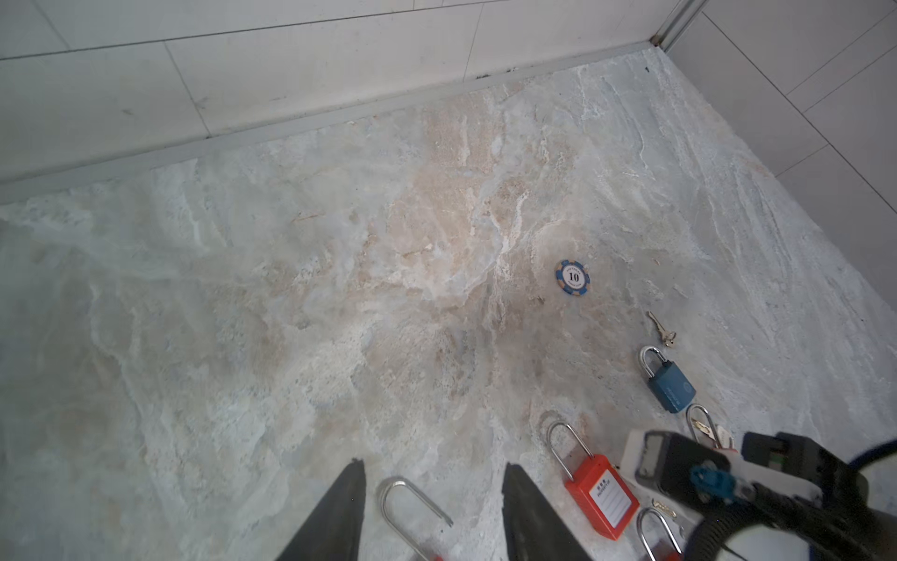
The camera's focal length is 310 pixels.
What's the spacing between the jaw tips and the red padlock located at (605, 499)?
~241 mm.
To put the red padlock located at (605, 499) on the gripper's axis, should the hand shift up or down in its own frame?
Down.
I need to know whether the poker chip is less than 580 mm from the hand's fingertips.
Yep.
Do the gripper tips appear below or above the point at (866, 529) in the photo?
Above.
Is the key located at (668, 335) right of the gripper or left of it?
Right.
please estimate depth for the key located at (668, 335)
~349 mm.
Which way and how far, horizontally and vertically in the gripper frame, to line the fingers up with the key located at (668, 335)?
Right: 267 mm and down: 104 mm.
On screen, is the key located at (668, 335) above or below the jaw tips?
Above.
